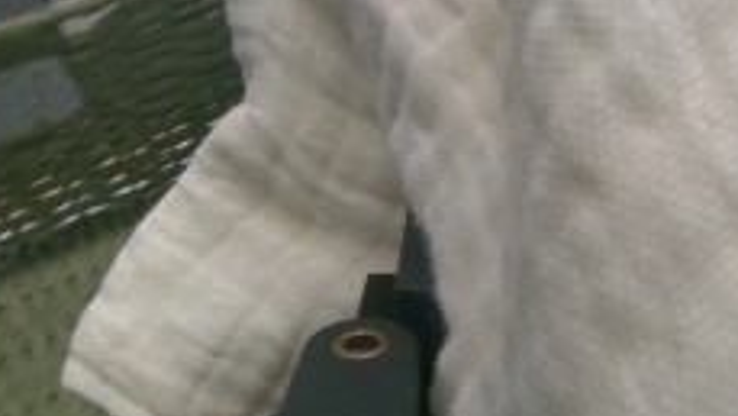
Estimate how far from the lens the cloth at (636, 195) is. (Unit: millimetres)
54 mm, roughly.
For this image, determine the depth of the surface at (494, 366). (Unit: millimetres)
It's about 73 mm away.
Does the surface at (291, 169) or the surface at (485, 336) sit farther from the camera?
the surface at (291, 169)
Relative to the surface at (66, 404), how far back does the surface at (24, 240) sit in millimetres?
by 50 mm
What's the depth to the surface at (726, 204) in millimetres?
Around 51 mm.
